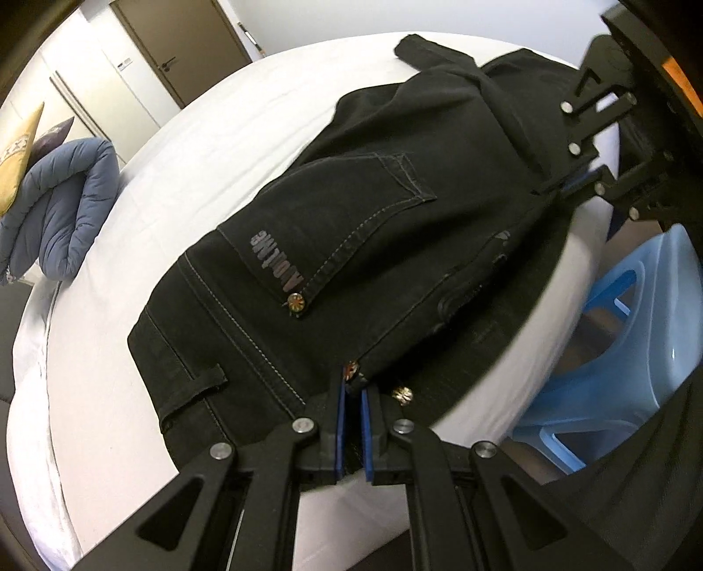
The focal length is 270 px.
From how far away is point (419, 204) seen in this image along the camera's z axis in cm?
15.3

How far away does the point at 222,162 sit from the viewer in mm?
364

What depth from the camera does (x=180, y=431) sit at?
4.95 inches

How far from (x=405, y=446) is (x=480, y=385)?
75 mm

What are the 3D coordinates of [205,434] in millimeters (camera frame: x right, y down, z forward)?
(-83, 75, 124)

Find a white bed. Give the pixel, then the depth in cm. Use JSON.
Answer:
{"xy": [220, 145], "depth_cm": 41.0}

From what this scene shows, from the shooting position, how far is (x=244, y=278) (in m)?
0.153

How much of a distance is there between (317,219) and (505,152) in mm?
153

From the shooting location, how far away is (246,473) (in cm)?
6.1

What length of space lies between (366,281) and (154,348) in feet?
0.501

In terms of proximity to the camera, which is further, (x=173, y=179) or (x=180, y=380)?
(x=173, y=179)

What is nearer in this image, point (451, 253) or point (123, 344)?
point (451, 253)

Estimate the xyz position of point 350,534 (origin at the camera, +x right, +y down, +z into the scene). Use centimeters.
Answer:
(-0.1, 14.3, 12.1)

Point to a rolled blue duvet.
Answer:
(62, 207)

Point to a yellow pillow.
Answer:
[18,163]

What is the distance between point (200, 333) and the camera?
0.477ft

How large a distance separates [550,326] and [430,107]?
197 mm

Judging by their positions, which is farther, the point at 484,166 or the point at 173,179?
the point at 173,179

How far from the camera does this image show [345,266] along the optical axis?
15.0cm

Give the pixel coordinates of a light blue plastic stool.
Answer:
(615, 343)

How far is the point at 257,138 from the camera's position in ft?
1.200
